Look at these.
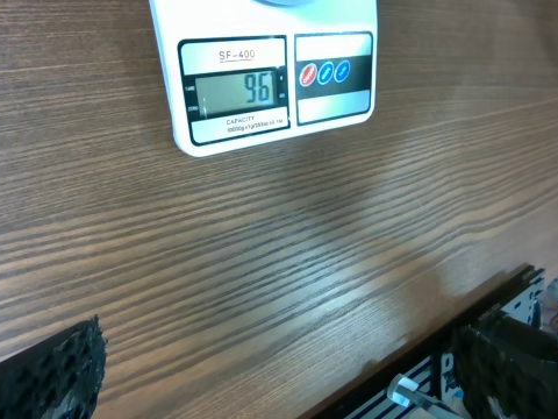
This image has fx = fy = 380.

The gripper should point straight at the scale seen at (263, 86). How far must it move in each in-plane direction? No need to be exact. Adjust 15 millimetres to the left and 40 millimetres up.
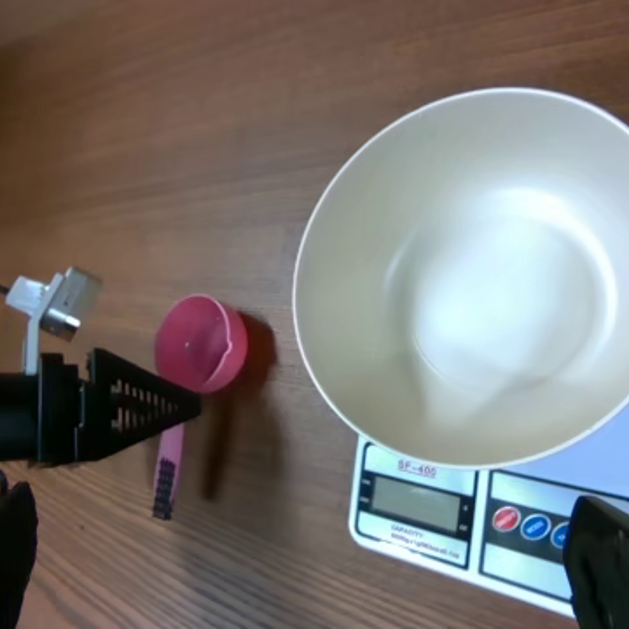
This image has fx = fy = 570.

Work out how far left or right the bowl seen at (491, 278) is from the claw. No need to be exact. Around 100 millimetres to the right.
